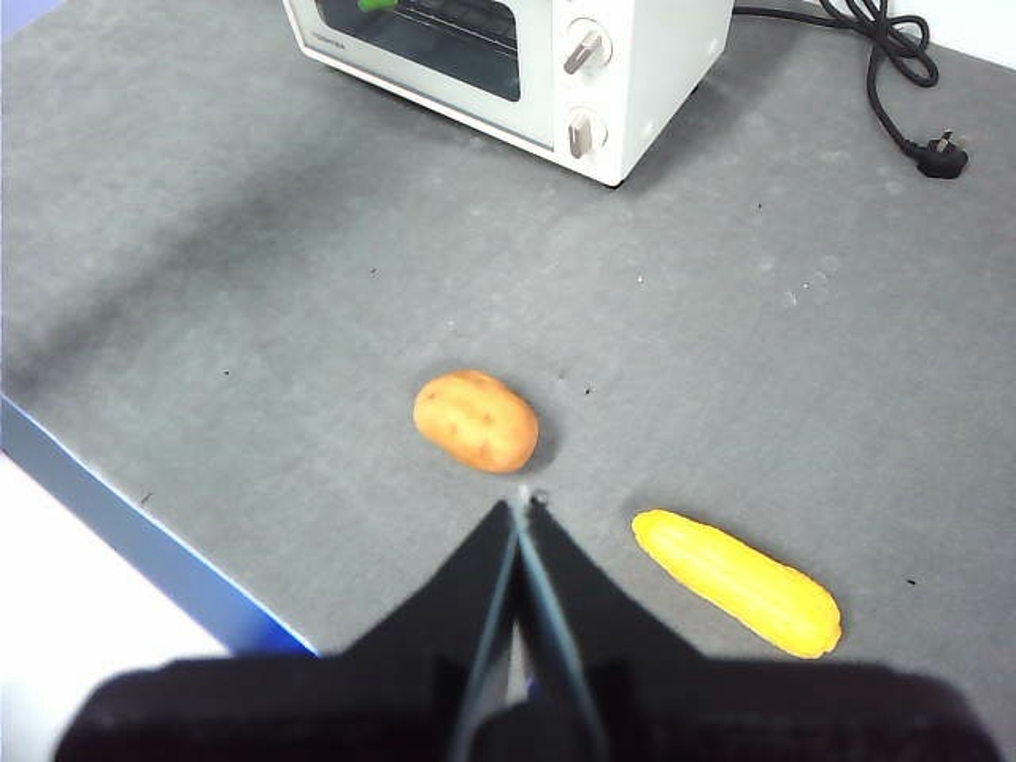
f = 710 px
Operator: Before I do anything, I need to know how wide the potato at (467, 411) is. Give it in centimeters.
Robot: 6.0 centimeters
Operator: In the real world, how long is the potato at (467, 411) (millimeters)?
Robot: 88 millimeters
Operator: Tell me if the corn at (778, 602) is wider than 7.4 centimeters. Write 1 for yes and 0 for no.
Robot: 0
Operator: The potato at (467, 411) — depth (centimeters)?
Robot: 47.9 centimeters
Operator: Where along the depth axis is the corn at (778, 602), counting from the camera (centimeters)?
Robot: 42.3 centimeters
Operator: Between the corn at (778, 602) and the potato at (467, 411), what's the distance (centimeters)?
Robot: 22.4 centimeters
